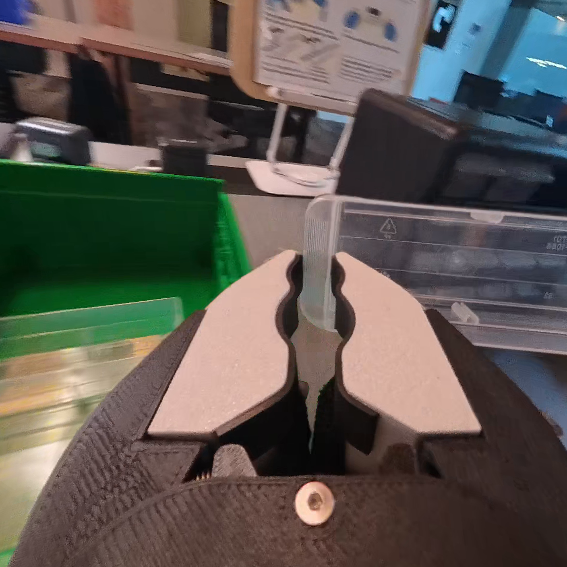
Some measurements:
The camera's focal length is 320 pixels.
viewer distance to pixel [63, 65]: 1700 millimeters
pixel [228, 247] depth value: 290 millimeters
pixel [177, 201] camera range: 349 millimeters
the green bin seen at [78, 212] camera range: 336 millimeters
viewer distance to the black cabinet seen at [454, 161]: 226 millimeters
